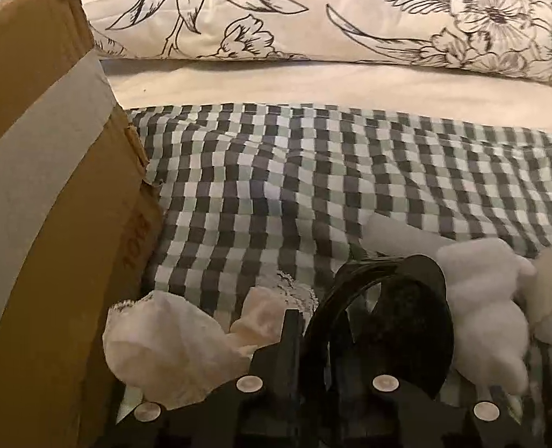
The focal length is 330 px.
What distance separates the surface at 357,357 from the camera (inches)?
approximately 3.4 in
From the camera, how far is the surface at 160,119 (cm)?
approximately 24.2 cm
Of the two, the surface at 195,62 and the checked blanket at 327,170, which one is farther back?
the surface at 195,62
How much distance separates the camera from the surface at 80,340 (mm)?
approximately 104 mm
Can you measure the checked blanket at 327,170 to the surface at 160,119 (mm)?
approximately 138 mm
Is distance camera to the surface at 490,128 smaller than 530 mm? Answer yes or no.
yes
